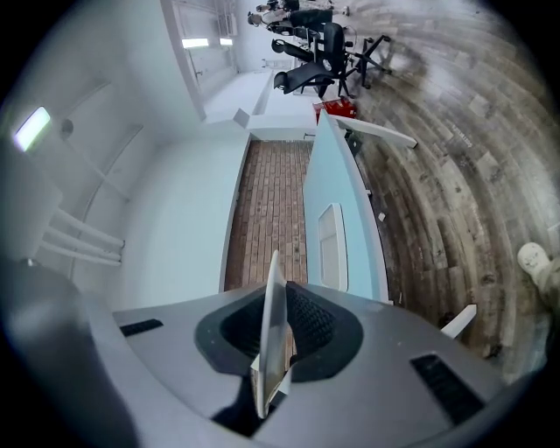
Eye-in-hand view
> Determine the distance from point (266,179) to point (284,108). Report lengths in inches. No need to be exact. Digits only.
73
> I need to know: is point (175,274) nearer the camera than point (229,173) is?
yes
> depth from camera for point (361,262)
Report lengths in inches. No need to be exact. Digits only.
13
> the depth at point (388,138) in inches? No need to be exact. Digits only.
26
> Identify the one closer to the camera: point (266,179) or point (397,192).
point (397,192)
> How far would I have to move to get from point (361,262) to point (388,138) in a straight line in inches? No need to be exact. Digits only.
36
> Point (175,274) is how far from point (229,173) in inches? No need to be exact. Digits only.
43
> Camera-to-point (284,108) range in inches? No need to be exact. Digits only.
83
